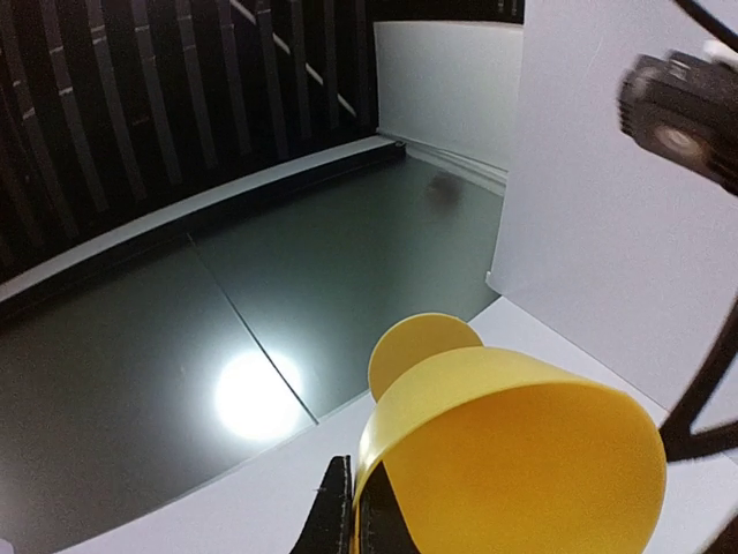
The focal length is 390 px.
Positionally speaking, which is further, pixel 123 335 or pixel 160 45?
pixel 160 45

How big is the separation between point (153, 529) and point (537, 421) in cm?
65.2

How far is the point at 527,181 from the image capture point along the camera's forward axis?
2.249ft

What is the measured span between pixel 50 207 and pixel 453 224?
1403 mm

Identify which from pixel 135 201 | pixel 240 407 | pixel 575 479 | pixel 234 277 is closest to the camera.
pixel 575 479

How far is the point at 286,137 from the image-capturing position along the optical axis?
5.151ft

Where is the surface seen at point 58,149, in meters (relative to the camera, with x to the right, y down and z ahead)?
(-1.020, -0.408, 1.020)

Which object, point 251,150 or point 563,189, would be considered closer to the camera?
point 563,189

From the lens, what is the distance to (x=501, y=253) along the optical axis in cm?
81.3

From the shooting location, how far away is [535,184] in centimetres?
67.2

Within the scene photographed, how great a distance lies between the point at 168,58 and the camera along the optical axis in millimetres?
1120

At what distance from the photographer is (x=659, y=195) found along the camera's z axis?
1.568ft

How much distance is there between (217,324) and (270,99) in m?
0.952

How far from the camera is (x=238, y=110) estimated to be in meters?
1.361

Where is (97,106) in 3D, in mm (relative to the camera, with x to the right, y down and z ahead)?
(-882, -549, 1045)

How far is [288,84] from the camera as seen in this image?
147.4cm

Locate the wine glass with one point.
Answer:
(519, 450)

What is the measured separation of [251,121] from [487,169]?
3.047 feet
